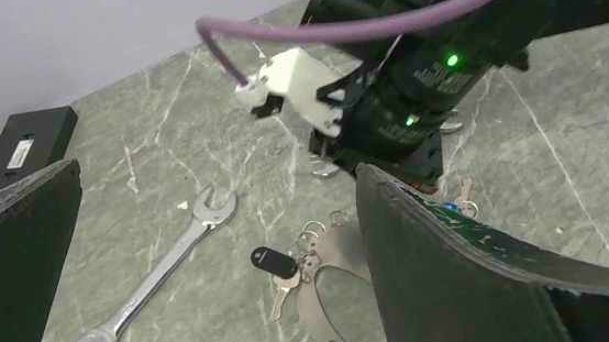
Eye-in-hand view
How far are you from the silver spanner seen at (99, 338)? Measure from the fingertips. Measure in mm.
Answer: 373 millimetres
Relative to where the hand is now, is the black-tagged key seen at (270, 261) left or right?
Answer: right
fingertips to the black-tagged key seen at (270, 261), forward component along the gripper's pointing direction only? Measure in mm.
Answer: 96 millimetres
